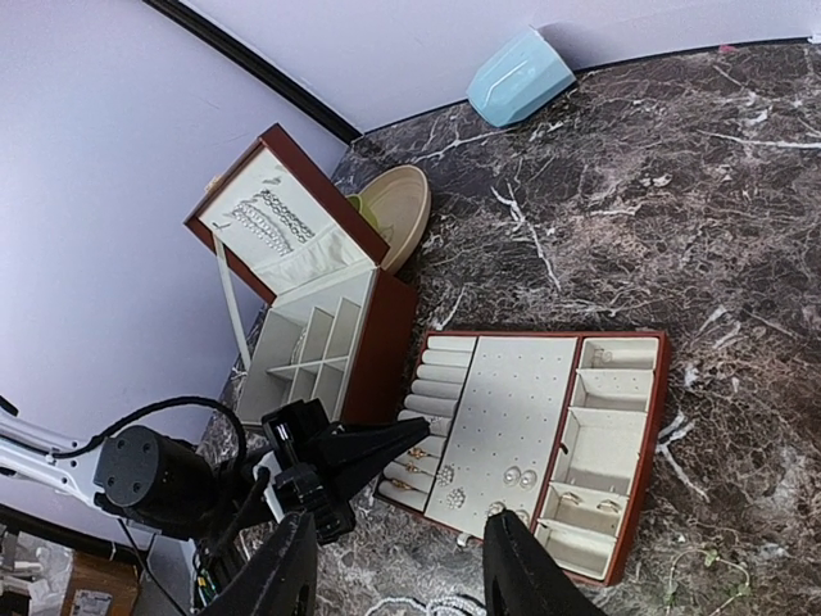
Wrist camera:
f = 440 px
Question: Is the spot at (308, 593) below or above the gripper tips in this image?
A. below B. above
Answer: A

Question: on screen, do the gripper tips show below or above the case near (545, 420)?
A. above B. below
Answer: B

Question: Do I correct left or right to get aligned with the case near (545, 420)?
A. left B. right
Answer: B

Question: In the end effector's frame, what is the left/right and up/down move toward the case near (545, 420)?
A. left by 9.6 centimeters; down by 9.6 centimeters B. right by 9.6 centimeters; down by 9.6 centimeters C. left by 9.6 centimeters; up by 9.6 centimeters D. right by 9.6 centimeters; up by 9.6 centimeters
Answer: B

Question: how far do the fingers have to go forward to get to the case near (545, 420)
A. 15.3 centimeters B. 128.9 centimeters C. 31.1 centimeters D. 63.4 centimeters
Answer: A

